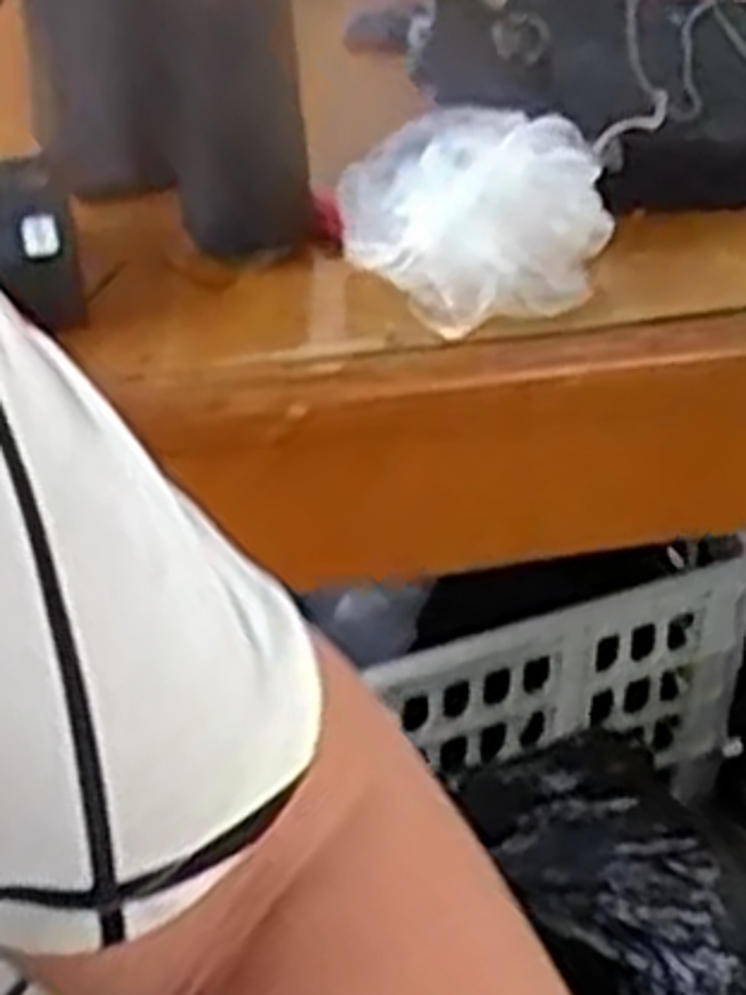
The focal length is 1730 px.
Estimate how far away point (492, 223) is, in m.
0.631
